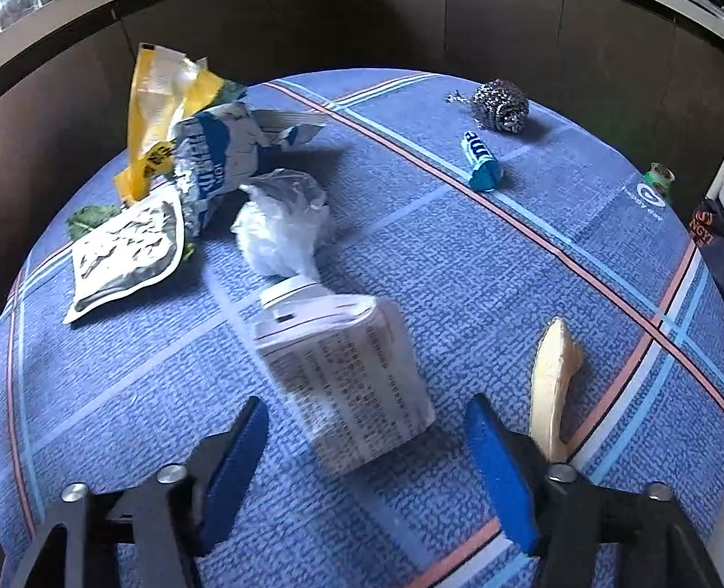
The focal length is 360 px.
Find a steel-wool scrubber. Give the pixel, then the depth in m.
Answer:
(499, 105), 0.246 m

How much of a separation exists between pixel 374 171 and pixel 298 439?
17.9 centimetres

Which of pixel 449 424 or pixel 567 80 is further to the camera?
pixel 567 80

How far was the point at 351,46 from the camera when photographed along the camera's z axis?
0.923 metres

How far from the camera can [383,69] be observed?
36.7 cm

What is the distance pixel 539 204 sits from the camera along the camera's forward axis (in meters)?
0.209

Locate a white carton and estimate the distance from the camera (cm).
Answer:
(349, 378), 10.7 cm

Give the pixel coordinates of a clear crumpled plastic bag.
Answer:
[284,225]

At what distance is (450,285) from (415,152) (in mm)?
124

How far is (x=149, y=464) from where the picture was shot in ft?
0.425

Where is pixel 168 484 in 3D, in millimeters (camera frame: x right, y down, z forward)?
(-44, 42, 65)

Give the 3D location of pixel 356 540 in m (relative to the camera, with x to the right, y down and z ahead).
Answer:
(-0.003, 0.089, 0.110)

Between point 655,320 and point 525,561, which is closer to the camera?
point 525,561

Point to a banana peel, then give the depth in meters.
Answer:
(552, 384), 0.123 meters

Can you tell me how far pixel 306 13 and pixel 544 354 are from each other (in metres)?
0.997

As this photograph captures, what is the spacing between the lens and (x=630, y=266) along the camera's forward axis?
174mm

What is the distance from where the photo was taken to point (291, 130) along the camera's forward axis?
8.93 inches

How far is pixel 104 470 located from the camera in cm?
12.6

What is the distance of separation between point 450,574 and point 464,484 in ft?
0.119

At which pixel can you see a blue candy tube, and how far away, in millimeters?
(480, 160), 211 millimeters

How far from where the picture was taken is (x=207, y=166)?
18.0cm
